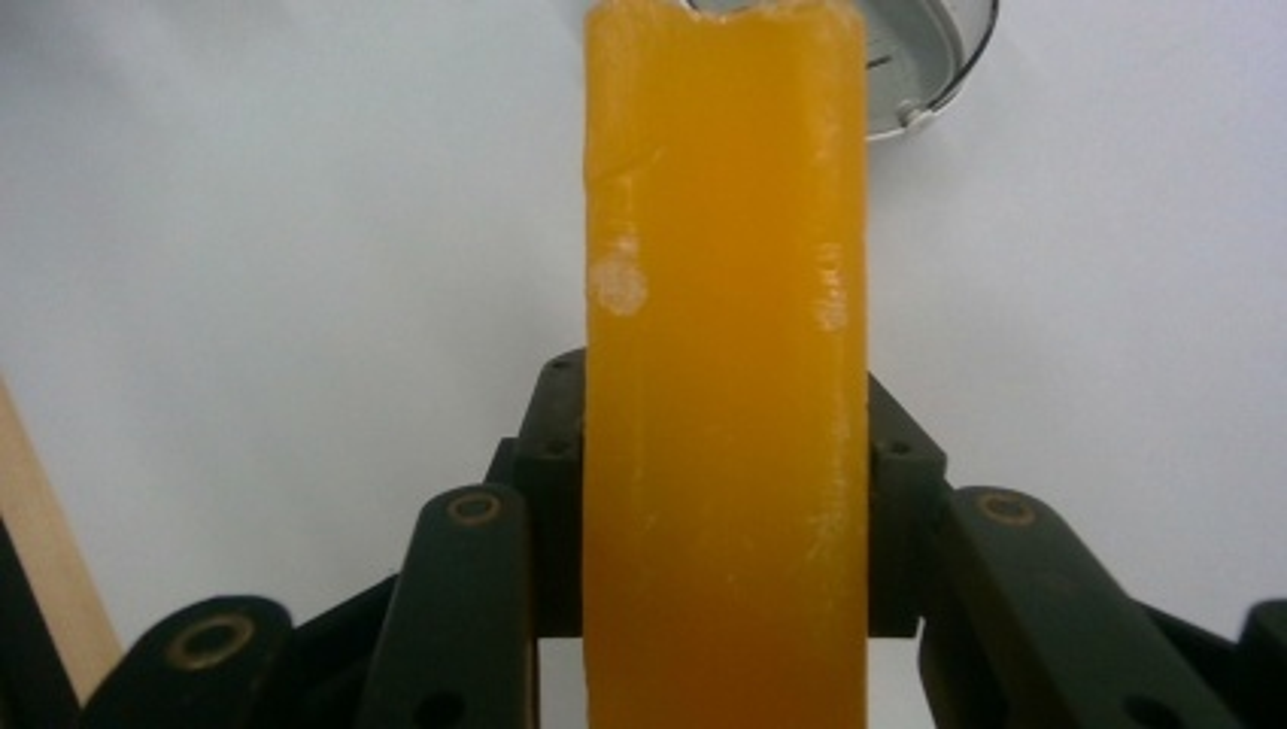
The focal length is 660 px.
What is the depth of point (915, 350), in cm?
22.7
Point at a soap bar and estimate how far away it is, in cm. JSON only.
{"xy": [726, 98], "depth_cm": 7.1}
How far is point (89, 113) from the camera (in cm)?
24.7
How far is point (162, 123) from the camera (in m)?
0.25
